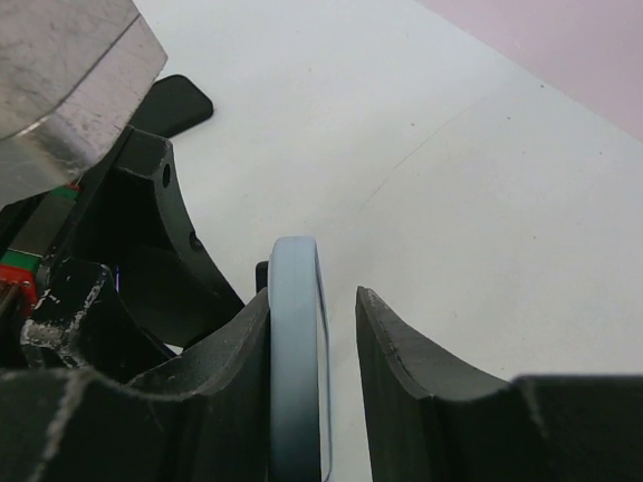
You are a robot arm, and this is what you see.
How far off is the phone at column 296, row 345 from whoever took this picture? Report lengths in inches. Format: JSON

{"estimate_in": 4.3}

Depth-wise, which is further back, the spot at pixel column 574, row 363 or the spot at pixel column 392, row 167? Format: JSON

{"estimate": "spot at pixel column 392, row 167"}

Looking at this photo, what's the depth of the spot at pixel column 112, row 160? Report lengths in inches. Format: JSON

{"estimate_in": 4.8}

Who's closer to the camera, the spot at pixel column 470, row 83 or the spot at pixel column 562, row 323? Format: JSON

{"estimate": "spot at pixel column 562, row 323"}

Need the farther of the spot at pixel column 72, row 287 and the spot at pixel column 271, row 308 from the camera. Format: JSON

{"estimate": "spot at pixel column 271, row 308"}

